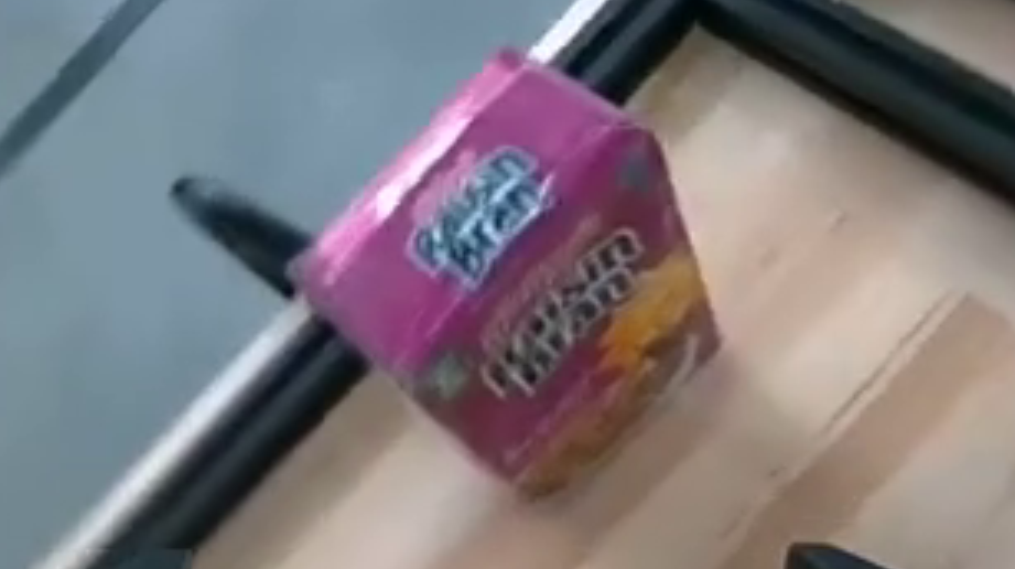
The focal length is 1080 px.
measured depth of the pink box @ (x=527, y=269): 22.2 cm.
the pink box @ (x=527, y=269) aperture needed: 7.4 cm.
